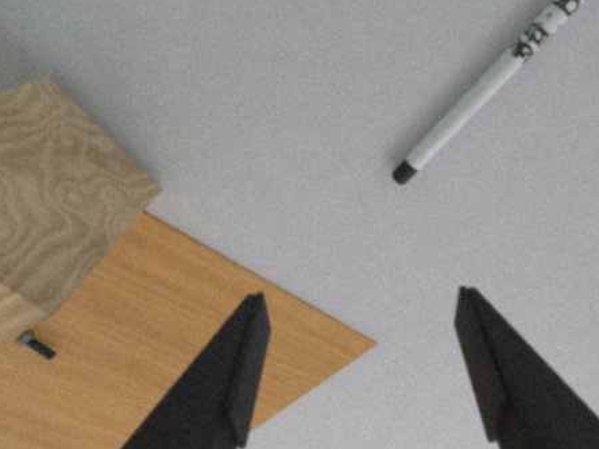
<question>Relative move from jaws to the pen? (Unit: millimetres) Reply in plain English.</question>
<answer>48 mm to the right, 40 mm up and 64 mm forward from the fingertips.</answer>
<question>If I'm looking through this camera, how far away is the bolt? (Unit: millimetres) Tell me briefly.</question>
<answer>Estimated at 209 mm.</answer>
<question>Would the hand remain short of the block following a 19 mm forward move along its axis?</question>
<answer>yes</answer>
